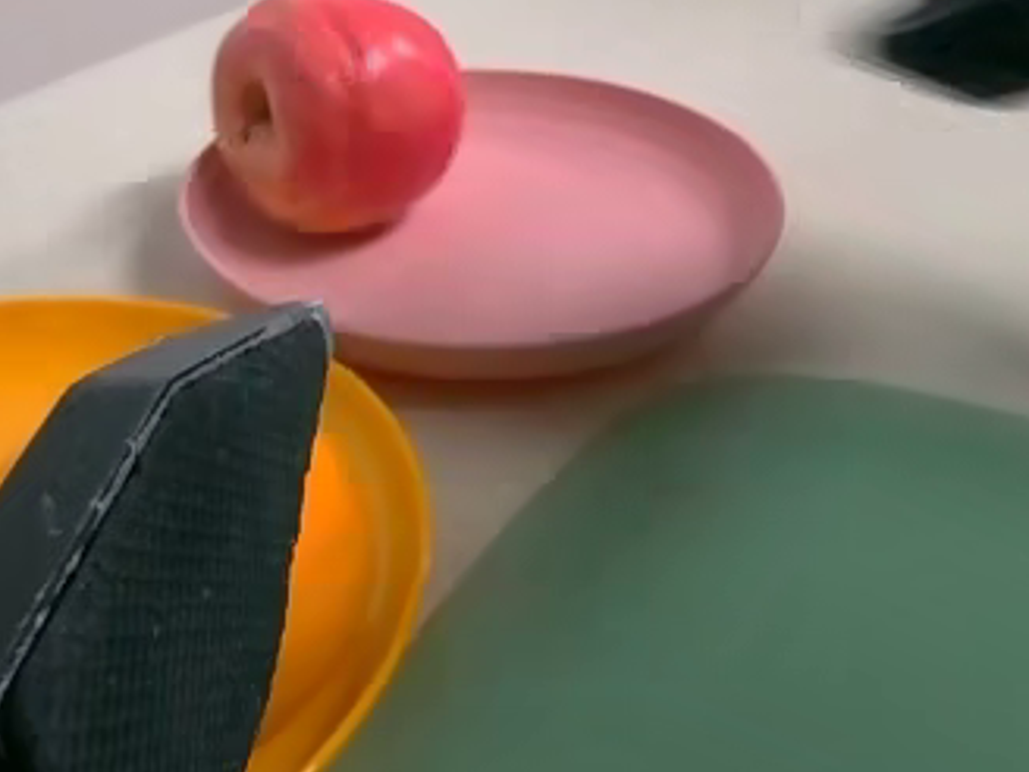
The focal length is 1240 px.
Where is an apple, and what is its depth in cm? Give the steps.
Pixel: (330, 76)
Opposite edges: (214, 109), (462, 109)
Span in pixels = 462 - 214 = 248 px
True span ≈ 7.5 cm
Distance from the camera = focal length · true span / span in pixels = 1240 · 7.5 / 248 = 37.5 cm
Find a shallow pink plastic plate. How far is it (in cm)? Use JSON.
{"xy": [597, 218], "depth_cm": 42.0}
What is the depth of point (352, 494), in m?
0.283
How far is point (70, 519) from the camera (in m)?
0.065
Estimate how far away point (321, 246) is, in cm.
38.7
